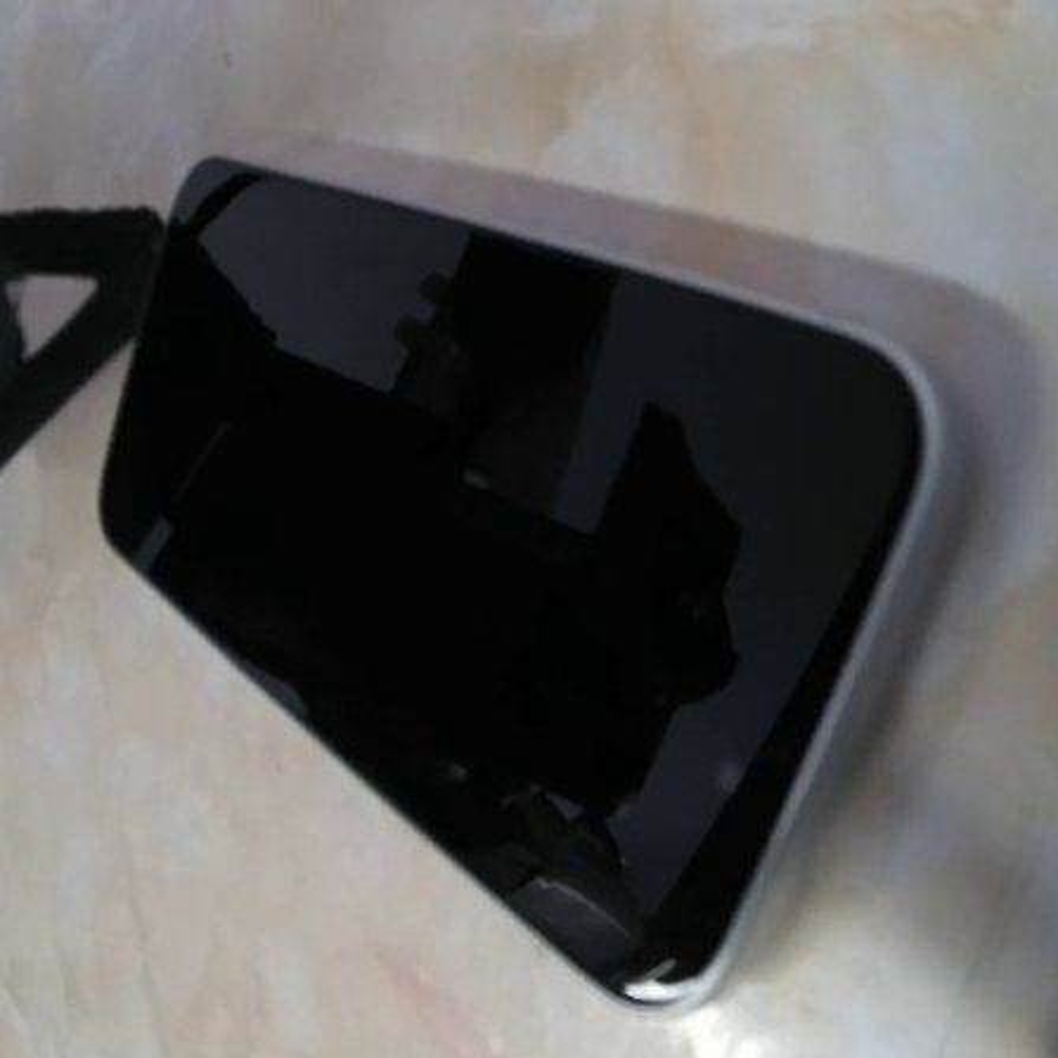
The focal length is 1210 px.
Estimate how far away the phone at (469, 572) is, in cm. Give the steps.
Real span: about 6.9 cm
Edge pixels: (393, 802), (575, 257)
Span in pixels = sqrt((575 - 393)^2 + (802 - 257)^2) = 575 px
Distance = focal length * real span / span in pixels = 1210 * 6.9 / 575 = 14.5 cm
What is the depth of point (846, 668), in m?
0.105
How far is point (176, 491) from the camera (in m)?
0.195
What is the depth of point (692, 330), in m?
0.120
